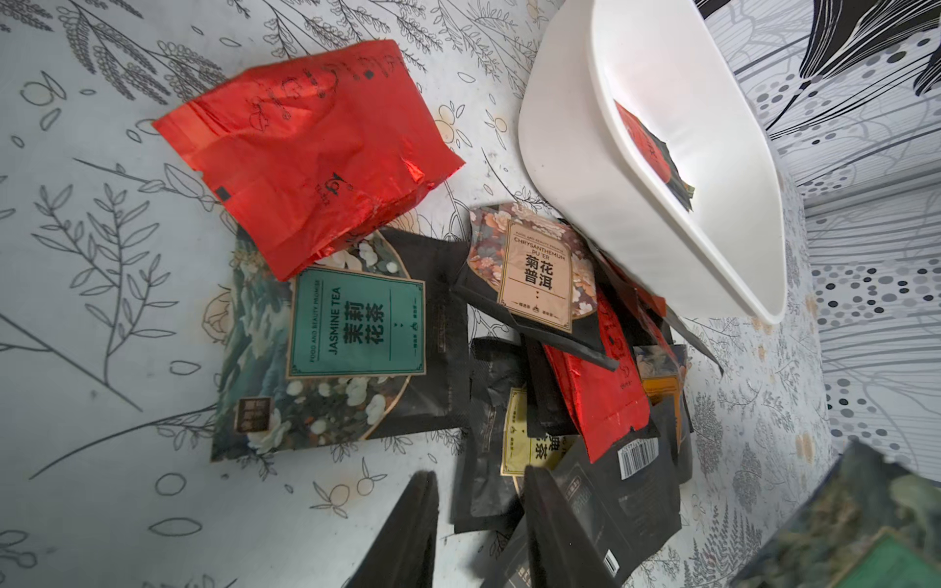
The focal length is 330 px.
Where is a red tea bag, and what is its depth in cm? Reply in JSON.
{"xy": [315, 145], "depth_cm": 10.9}
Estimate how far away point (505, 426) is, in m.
0.154
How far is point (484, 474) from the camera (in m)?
0.144
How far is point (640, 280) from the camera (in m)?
0.239
